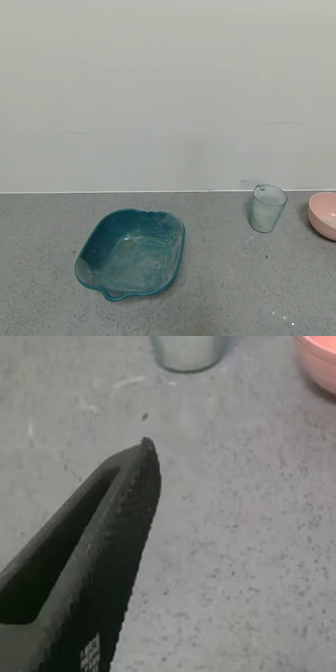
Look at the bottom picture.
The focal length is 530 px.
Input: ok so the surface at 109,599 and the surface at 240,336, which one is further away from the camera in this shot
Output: The surface at 240,336.
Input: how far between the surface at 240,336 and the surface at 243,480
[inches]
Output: 9.1 inches.
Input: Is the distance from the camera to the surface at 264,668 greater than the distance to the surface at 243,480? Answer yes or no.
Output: No.
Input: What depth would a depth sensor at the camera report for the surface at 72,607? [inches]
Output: 3.2 inches.
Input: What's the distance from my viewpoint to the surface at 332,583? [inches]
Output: 14.1 inches.
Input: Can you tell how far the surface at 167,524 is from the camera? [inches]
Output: 16.3 inches.
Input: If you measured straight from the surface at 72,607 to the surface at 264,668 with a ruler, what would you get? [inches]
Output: 10.5 inches.
